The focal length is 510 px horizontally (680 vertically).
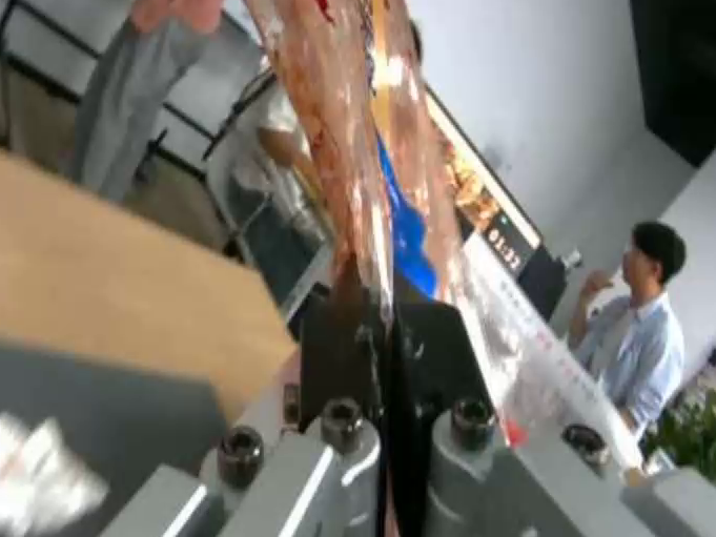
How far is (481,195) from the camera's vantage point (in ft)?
5.387

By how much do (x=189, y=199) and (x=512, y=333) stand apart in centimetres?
284.8

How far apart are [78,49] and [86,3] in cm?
19.1

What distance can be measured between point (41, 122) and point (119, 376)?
2376 millimetres

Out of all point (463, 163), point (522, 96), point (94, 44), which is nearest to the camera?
point (463, 163)

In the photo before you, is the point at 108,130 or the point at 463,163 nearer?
the point at 463,163

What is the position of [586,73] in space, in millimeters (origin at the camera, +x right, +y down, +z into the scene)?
(2076, -1340, 4857)

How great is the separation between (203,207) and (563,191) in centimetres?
401.0

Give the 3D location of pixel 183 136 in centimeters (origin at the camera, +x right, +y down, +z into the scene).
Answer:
(-109.9, -62.5, 317.0)

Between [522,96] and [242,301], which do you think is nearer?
[242,301]

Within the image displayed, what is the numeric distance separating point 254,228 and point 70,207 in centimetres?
138.0

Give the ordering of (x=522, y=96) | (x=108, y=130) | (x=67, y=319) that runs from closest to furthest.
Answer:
(x=67, y=319) → (x=108, y=130) → (x=522, y=96)

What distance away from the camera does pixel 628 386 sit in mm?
2342

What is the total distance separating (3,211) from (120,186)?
5.579 feet

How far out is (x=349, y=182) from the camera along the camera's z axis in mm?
131

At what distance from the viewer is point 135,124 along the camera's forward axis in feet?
6.599

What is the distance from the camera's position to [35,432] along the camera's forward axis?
1.308ft

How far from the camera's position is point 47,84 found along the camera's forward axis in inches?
102.97

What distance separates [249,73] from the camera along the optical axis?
327.0cm

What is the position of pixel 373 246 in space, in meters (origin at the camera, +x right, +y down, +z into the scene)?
(0.004, -0.004, 0.128)

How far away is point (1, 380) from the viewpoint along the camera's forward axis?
1.350ft

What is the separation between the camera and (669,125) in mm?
5404

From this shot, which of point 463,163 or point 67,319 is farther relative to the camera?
point 463,163
